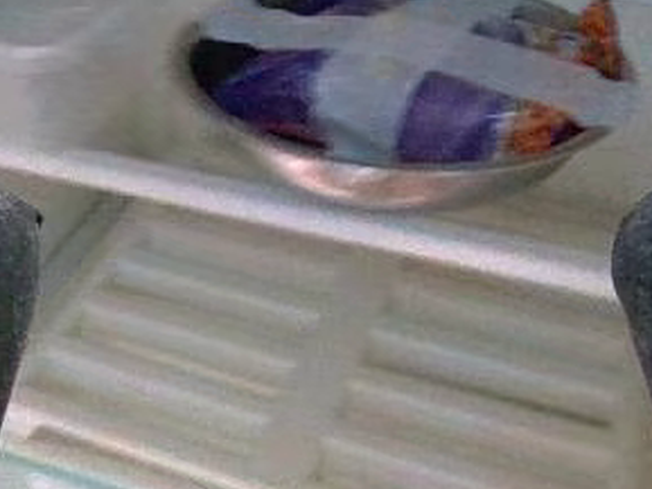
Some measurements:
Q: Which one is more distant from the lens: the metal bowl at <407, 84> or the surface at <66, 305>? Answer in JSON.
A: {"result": "surface at <66, 305>"}
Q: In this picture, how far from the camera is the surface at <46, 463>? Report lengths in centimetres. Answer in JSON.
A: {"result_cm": 45.4}
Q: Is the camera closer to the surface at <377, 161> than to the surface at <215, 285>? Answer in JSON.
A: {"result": true}
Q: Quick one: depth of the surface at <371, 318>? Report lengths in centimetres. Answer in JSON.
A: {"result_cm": 49.2}
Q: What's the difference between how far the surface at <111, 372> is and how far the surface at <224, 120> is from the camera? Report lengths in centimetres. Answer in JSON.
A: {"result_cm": 15.6}
